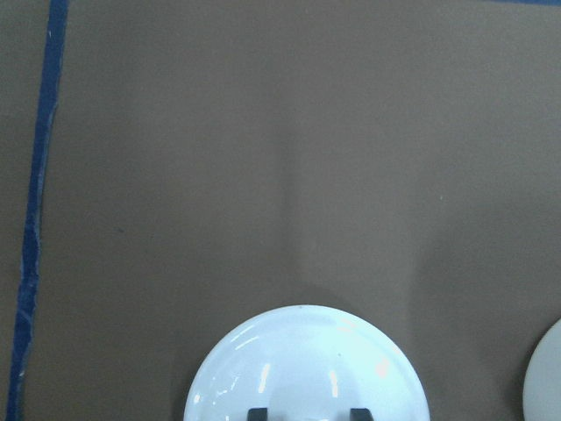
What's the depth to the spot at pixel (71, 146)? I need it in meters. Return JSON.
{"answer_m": 0.204}
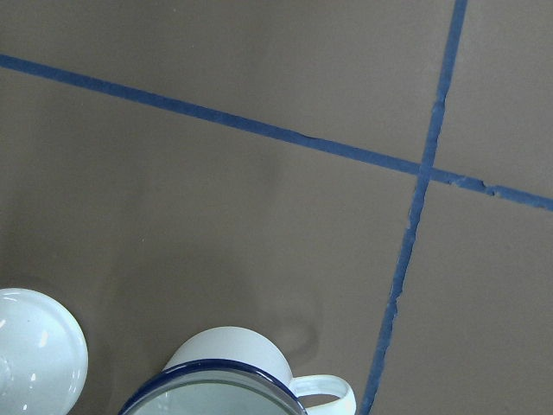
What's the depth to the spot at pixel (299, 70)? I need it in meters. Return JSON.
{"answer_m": 0.314}
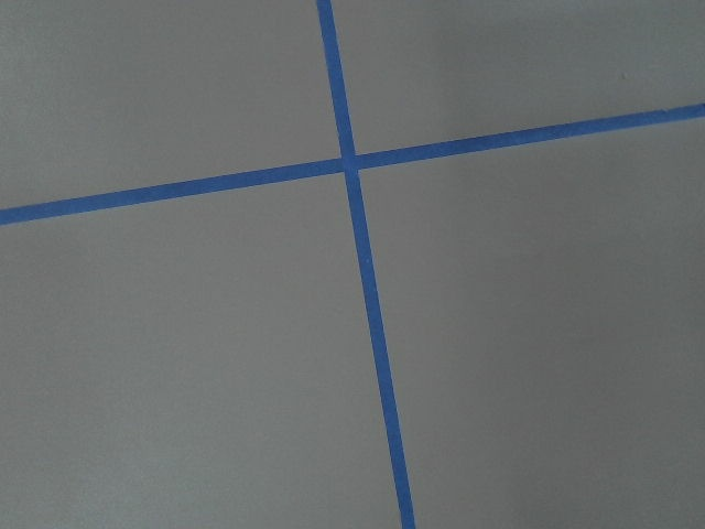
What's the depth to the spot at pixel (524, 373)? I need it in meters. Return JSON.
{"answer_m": 0.370}
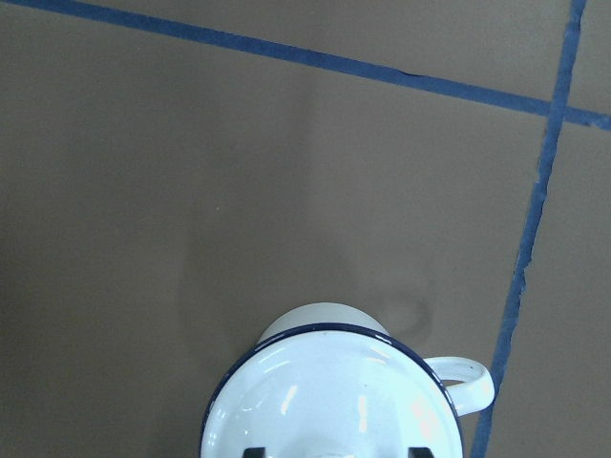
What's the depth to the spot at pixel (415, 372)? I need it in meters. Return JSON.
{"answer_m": 0.179}
